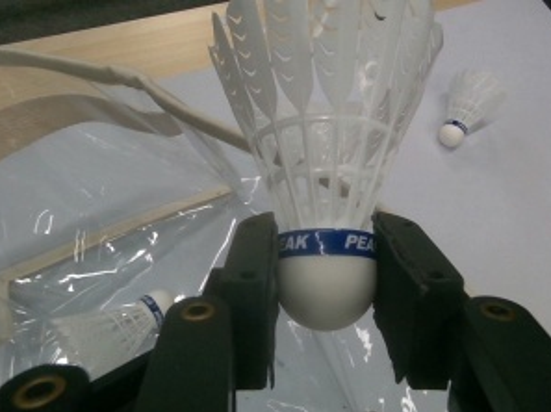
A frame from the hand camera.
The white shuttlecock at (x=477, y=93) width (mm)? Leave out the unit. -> 47
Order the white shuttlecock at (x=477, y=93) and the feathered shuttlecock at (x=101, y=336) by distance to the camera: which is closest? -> feathered shuttlecock
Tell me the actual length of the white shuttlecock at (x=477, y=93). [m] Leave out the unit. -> 0.077
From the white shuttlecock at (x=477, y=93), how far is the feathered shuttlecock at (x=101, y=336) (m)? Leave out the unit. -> 0.424
